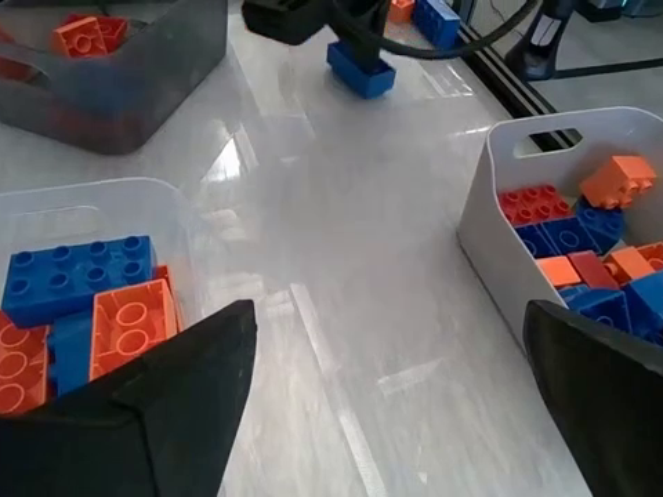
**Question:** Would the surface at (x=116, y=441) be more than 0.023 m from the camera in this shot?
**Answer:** Yes

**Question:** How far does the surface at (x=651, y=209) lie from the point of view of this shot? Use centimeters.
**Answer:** 30

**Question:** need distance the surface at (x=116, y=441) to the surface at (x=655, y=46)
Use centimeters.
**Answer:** 325

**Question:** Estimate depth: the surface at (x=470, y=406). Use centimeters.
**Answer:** 25

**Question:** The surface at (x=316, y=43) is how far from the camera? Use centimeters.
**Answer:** 47

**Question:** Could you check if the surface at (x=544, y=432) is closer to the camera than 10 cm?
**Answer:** No

